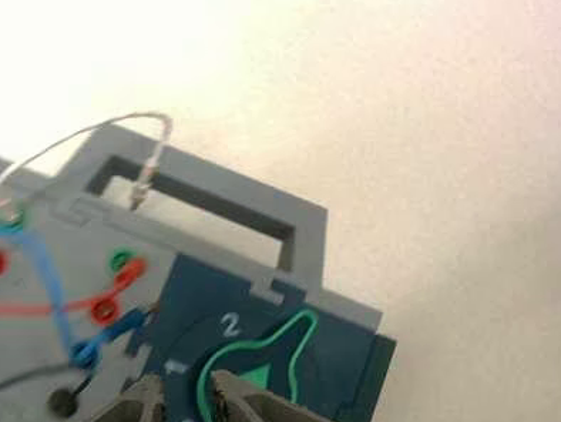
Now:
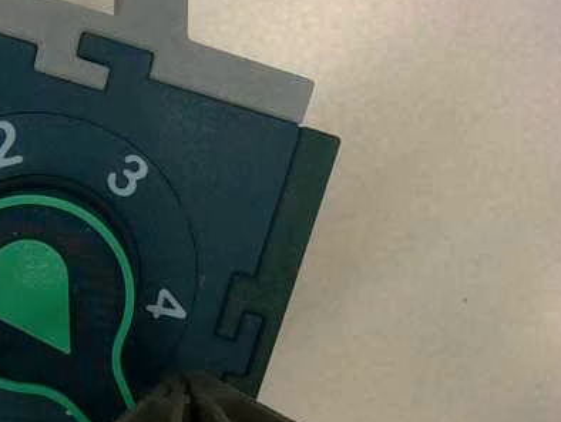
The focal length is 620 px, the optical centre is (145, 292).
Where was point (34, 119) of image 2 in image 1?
[245, 314]
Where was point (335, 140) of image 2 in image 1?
[393, 342]
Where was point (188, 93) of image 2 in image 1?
[321, 311]
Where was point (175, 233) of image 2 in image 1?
[310, 379]
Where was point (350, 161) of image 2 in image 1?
[401, 375]
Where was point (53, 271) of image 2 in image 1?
[258, 381]
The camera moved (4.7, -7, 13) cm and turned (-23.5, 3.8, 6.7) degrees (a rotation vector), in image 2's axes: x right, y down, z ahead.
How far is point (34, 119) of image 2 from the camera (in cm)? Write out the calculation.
In image 1: (245, 314)
Lens distortion: small
Without the rotation = (245, 314) rotated by (23.5, -3.8, -6.7) degrees = (195, 39)
Disparity in x = 195 − 34 = 161 px
Pixels from centre = 195 − 145 = 50 px
Depth = (focal length × move right − pixels from centre × move ahead) / disparity = (620 × 4.7 − 50 × 13) / 161 = (2914 − 650) / 161 = 2264 / 161 = 14.1 cm
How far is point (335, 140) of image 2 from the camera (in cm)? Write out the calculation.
In image 1: (393, 342)
Lens distortion: small
Without the rotation = (393, 342) rotated by (23.5, -3.8, -6.7) degrees = (349, 53)
Disparity in y = 53 − 140 = -87 px
Pixels from centre = 53 − 292 = -239 px
Depth = (focal length × move down − pixels from centre × move ahead) / disparity = (620 × (-7) − (-239) × 13) / (-87) = (-4340 − (-3107)) / (-87) = -1233 / (-87) = 14.2 cm
